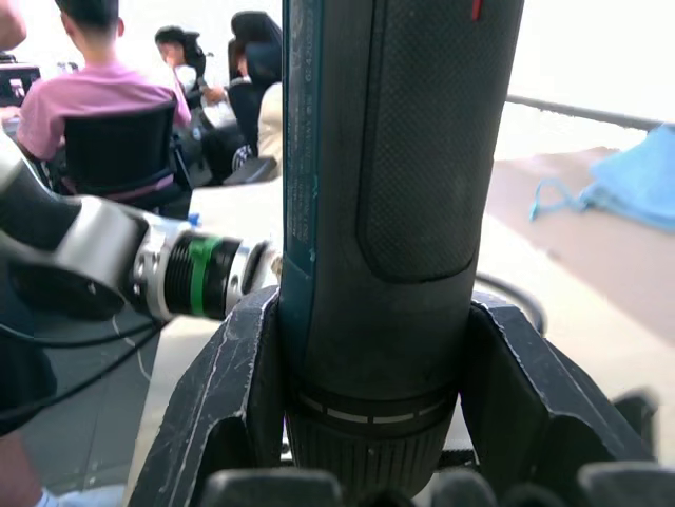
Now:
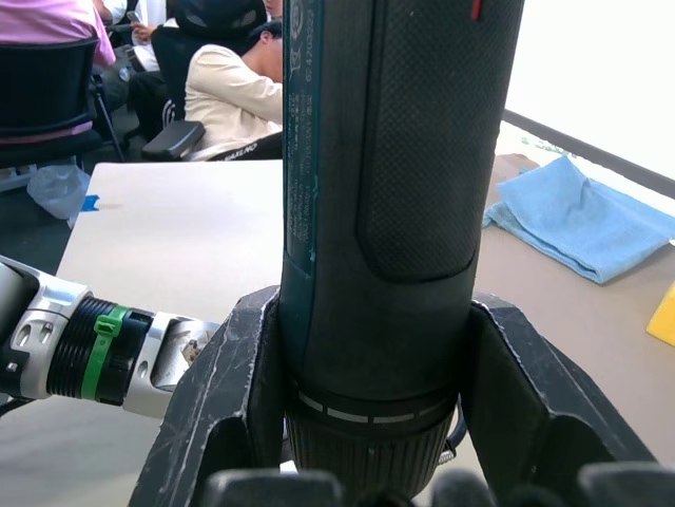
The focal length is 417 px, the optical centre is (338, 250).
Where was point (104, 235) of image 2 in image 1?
hidden
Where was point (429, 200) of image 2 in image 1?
on the gripper
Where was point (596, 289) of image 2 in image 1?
out of view
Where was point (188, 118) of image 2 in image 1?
[261, 153]
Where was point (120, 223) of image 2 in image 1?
[224, 233]
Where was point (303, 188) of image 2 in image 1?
on the gripper
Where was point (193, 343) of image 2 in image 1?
hidden
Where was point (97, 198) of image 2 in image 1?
[200, 215]
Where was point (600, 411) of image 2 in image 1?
on the gripper
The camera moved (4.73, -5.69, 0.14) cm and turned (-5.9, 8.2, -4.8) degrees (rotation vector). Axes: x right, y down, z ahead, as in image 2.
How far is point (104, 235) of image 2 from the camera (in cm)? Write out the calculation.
Match in image 1: hidden, so can't triangulate
Depth ~ 46.7 cm
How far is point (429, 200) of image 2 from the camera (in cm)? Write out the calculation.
Match in image 1: it moves with the camera, so can't triangulate
Depth ~ 6.2 cm
